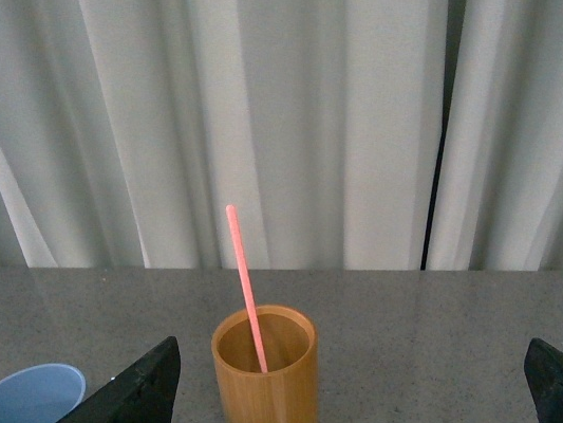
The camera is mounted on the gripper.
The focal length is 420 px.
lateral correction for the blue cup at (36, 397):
left
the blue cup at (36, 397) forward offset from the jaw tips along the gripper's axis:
0.155 meters
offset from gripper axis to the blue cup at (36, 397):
0.228 meters to the left; 0.196 meters down
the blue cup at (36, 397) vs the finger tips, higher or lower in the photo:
lower
